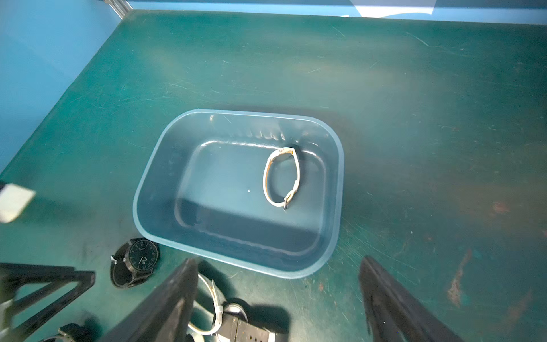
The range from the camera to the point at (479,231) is 9 inches.
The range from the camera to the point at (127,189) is 13 inches.
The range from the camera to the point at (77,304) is 11 inches.
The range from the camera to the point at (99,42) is 20 inches.
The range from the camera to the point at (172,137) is 11 inches.
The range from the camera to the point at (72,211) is 13 inches.
